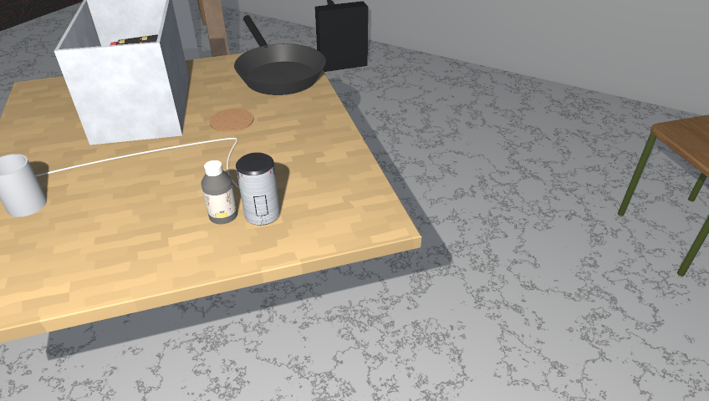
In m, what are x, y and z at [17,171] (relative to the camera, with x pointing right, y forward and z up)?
(-0.601, 0.952, 0.051)

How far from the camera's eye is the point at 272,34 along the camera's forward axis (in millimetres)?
4021

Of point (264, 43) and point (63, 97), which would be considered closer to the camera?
point (63, 97)

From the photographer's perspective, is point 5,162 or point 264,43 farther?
point 264,43

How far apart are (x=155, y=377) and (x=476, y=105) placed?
229.1 centimetres

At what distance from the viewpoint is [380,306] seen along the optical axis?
79.57 inches

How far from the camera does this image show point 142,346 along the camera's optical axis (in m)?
1.89

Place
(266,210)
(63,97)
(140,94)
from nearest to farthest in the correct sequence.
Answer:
(266,210), (140,94), (63,97)

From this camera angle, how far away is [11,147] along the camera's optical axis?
118.1 cm

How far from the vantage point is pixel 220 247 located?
93.6 cm

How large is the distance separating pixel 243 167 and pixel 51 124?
63.5cm

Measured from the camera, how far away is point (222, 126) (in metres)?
1.24

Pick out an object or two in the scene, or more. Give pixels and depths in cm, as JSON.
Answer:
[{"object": "pan", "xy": [278, 66], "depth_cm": 147.9}, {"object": "mug", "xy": [19, 186], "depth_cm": 96.7}]

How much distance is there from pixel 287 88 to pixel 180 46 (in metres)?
0.29

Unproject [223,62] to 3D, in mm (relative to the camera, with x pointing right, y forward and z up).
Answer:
(-370, 1510, 391)

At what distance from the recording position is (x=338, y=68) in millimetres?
3550

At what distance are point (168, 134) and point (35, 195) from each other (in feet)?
1.00

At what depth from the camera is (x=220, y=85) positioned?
4.599ft
